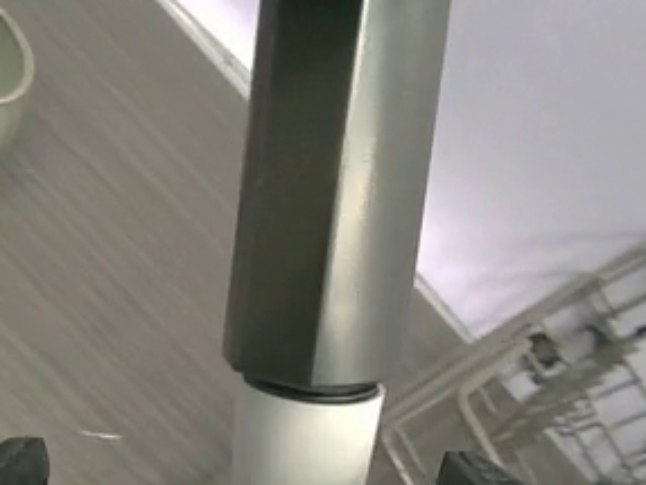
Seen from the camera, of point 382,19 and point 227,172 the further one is point 227,172.
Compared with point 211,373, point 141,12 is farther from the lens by 146 millimeters.
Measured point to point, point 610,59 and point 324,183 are 596 millimeters apart.
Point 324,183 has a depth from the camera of 114 millimeters.
